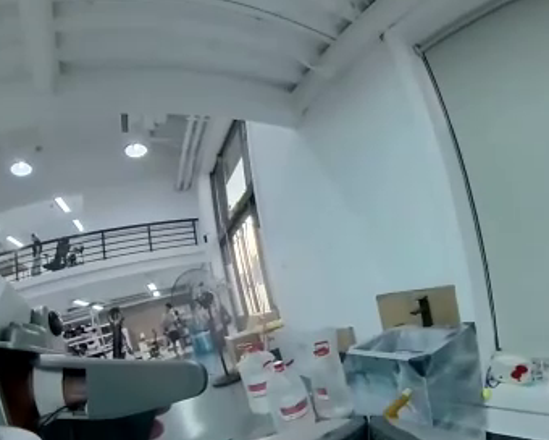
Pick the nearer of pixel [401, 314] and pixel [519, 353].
pixel [519, 353]

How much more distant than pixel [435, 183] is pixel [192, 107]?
3.1ft

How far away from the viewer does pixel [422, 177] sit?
4.1ft

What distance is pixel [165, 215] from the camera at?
23.8ft

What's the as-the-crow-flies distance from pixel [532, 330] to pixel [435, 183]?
3.2ft

